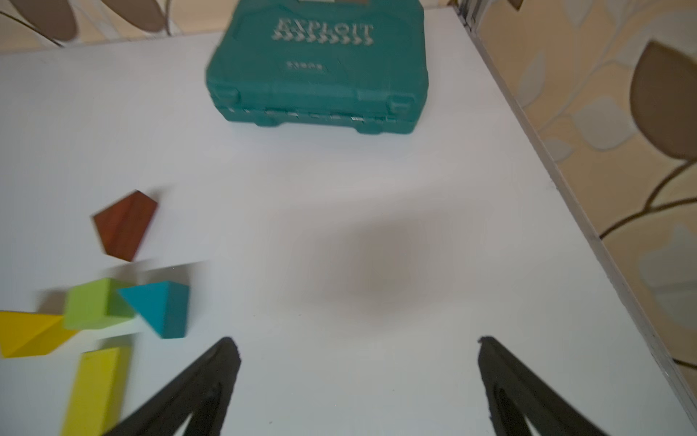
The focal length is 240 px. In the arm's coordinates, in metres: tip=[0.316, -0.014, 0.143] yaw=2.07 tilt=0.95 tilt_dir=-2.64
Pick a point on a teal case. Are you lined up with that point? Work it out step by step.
Teal case: at (318, 62)
Where the gripper would land if lowered vertically: (354, 352)
Offset right in the picture ≈ -0.046 m
Offset up in the picture ≈ 0.275 m
Picture right, in the arm's axes = (cos(yaw), sin(yaw)) = (cos(2.07), sin(2.07)) = (-0.479, 0.878)
Picture up, in the arm's axes = (-sin(yaw), cos(yaw)) = (-0.878, -0.479)
Move = offset right · picture right + offset up · picture up = -0.046 · (-0.479, 0.878) + 0.275 · (-0.878, -0.479) = (-0.219, -0.172) m
Goal = tip + move = (0.316, -0.014) + (-0.219, -0.172) = (0.097, -0.186) m
Length of the move = √((-0.219)² + (-0.172)²) = 0.278 m
Lined up (within 0.02 m)? 0.278 ≥ 0.02, so no
